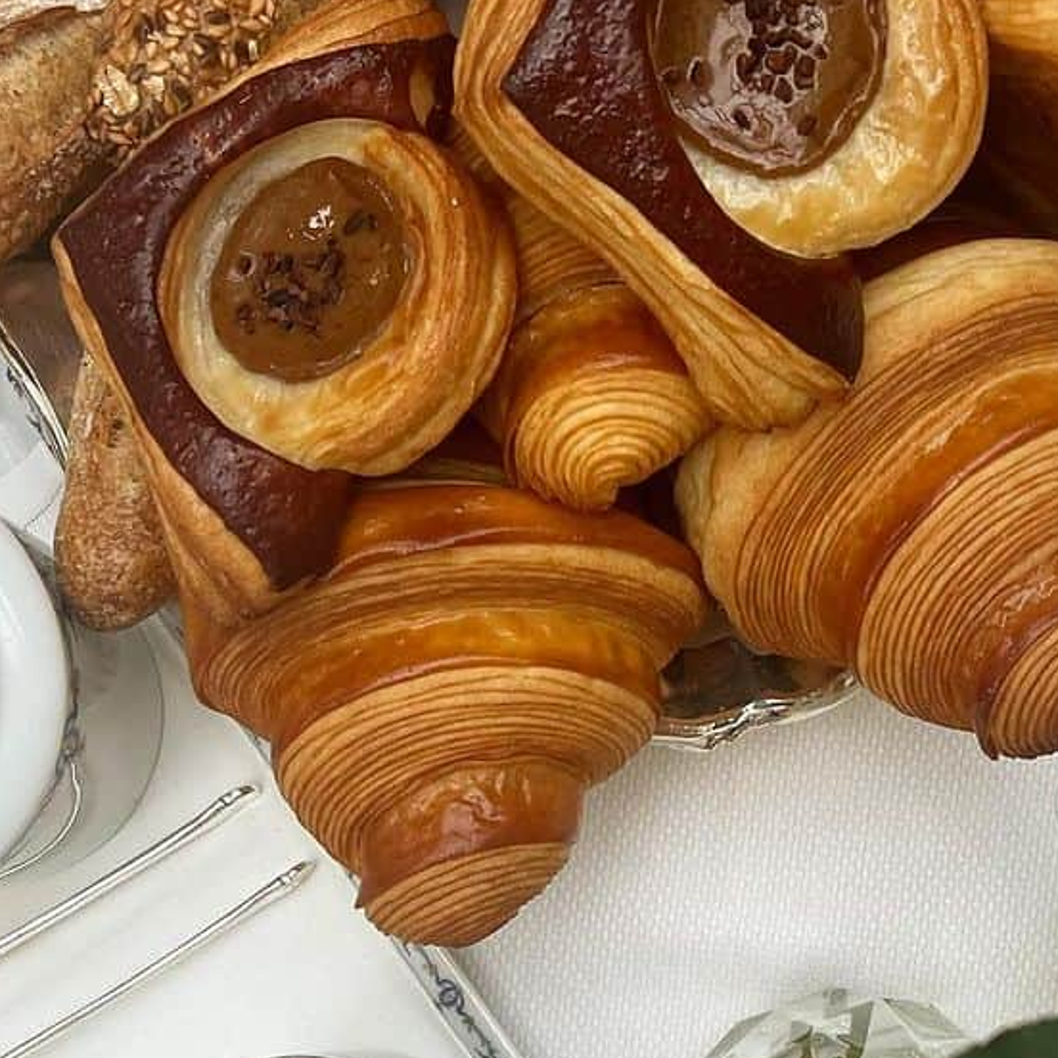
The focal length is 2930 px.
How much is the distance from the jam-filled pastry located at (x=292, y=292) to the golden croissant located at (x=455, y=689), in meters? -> 0.073 meters
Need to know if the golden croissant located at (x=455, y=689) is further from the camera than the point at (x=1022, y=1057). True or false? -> true
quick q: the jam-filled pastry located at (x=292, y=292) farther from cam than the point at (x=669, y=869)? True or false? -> false
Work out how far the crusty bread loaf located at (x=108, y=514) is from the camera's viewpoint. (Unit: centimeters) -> 53.5 centimeters
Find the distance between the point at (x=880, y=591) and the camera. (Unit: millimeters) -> 510 millimeters
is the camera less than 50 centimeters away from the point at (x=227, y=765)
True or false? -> false
